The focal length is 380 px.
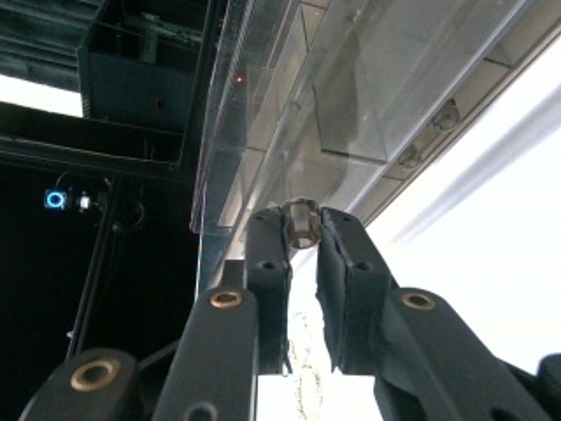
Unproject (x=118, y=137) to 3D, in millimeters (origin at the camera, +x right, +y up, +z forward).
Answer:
(-658, 296, 1510)

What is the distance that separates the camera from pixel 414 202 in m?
0.196

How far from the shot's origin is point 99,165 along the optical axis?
147.4 centimetres

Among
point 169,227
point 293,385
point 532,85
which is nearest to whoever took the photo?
point 532,85

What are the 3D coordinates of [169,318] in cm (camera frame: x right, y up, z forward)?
(-39.7, -38.4, 133.7)

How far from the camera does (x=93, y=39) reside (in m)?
1.308

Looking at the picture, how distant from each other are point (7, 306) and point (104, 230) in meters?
0.395

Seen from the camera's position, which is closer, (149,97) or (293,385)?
(293,385)

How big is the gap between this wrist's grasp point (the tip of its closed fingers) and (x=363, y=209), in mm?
121

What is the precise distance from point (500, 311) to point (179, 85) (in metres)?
1.408

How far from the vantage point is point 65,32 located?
6.809 ft

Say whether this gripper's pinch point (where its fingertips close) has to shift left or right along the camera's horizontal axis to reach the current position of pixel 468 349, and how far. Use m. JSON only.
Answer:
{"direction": "right", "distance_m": 0.025}

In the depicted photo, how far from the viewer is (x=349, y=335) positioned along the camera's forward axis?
0.077m

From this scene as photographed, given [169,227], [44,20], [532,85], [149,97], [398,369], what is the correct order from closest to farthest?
[398,369] < [532,85] < [149,97] < [169,227] < [44,20]

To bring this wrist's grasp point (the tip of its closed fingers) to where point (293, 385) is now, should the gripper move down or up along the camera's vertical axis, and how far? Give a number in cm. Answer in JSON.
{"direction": "down", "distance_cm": 14.1}

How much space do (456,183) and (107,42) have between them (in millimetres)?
1490

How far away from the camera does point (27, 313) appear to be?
1.201m

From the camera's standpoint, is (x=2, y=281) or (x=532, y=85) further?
(x=2, y=281)

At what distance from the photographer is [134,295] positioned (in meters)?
1.339

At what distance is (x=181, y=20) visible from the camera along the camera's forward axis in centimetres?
175.8

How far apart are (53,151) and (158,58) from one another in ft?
1.857

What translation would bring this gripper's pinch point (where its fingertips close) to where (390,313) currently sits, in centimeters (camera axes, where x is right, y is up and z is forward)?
(1.7, -1.2, -4.3)

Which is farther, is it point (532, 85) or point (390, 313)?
point (532, 85)

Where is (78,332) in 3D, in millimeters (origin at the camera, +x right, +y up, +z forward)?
(-637, -383, 1161)

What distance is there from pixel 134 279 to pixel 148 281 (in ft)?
0.166

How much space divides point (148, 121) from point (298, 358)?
4.516 ft

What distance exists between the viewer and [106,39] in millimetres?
1342
